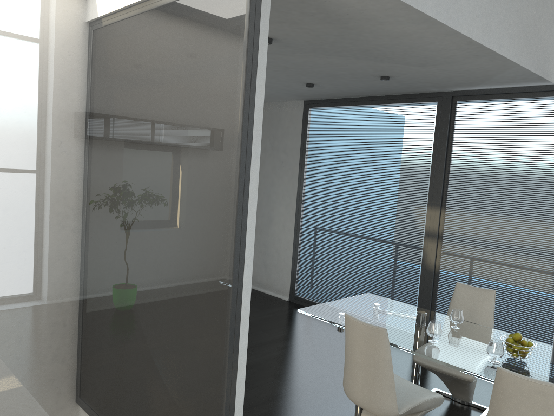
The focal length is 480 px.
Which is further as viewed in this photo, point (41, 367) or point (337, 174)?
point (337, 174)

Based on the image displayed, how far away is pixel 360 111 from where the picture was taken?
18.6 ft

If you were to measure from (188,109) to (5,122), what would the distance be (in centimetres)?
63

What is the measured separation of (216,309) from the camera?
2.02 meters

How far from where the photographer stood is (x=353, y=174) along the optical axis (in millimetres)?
5777

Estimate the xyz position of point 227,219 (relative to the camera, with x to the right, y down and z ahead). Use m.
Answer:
(-0.21, 0.05, 2.01)

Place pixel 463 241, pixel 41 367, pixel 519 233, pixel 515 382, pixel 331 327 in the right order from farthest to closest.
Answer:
pixel 331 327, pixel 463 241, pixel 519 233, pixel 515 382, pixel 41 367

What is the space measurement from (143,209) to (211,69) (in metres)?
0.61

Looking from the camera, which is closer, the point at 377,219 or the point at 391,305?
the point at 391,305

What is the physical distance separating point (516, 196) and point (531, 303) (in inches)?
38.5

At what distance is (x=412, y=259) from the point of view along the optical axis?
206 inches

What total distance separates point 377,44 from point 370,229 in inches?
107

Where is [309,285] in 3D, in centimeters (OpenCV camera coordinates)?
(42, 102, 631)

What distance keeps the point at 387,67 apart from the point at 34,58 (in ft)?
10.3

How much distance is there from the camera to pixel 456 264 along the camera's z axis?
4.85m

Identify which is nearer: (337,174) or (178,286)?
(178,286)

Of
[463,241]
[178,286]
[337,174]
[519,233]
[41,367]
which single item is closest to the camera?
[41,367]

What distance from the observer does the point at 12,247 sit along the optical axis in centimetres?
144

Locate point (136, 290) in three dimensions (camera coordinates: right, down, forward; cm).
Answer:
(-51, 30, 175)

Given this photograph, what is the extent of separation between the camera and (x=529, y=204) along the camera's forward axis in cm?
438

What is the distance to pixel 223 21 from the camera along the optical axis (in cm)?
188

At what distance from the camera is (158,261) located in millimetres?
1800

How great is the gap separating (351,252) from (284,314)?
1.13 metres
